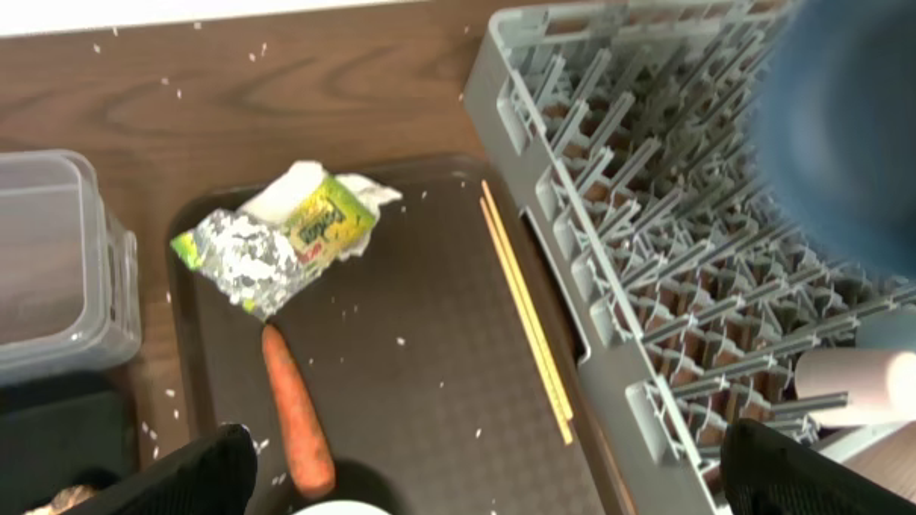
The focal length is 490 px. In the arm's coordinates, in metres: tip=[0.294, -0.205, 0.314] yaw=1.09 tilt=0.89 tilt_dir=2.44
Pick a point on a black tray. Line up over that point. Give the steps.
Black tray: at (421, 293)
Spot straight below the gripper: (378, 473)
Gap right in the image ≈ 0.023 m
Gap up in the image ≈ 0.150 m
Image right, in the arm's axes = (cos(yaw), sin(yaw)) = (cos(1.09), sin(1.09)) = (0.462, 0.887)
Image up, in the arm's axes = (-sin(yaw), cos(yaw)) = (-0.887, 0.462)
Move = gap right · image right + gap up · image up = 0.023 · (0.462, 0.887) + 0.150 · (-0.887, 0.462) = (-0.122, 0.090) m
Goal = tip + move = (0.294, -0.205) + (-0.122, 0.090) = (0.172, -0.115) m
Length of the move = √((-0.122)² + 0.090²) = 0.152 m
Lined up before the move (within 0.02 m)? 0.152 ≥ 0.02, so no
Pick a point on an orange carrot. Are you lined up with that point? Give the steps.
Orange carrot: at (305, 440)
Spot straight below the gripper: (378, 473)
Gap right in the image ≈ -0.056 m
Gap up in the image ≈ 0.021 m
Image right, in the arm's axes = (cos(yaw), sin(yaw)) = (cos(1.09), sin(1.09)) = (0.462, 0.887)
Image up, in the arm's axes = (-sin(yaw), cos(yaw)) = (-0.887, 0.462)
Move = gap right · image right + gap up · image up = -0.056 · (0.462, 0.887) + 0.021 · (-0.887, 0.462) = (-0.044, -0.040) m
Goal = tip + move = (0.294, -0.205) + (-0.044, -0.040) = (0.250, -0.245) m
Length of the move = √((-0.044)² + (-0.040)²) = 0.059 m
Lined up (within 0.02 m)? 0.059 ≥ 0.02, so no
